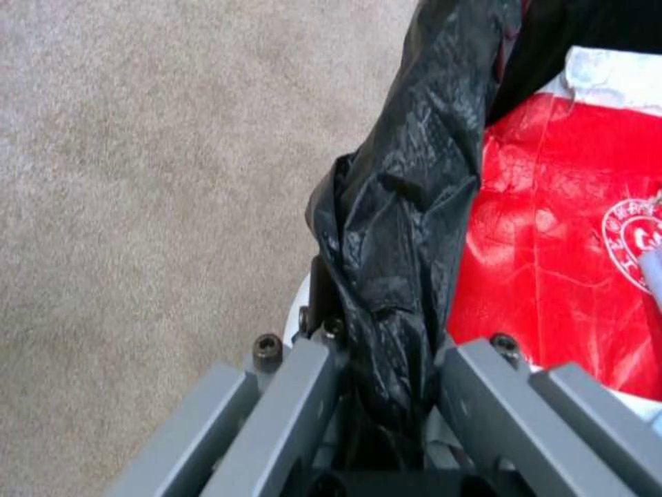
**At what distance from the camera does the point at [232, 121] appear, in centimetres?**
50.8cm

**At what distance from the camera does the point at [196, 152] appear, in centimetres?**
47.4cm

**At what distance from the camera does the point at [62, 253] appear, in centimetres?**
38.2cm

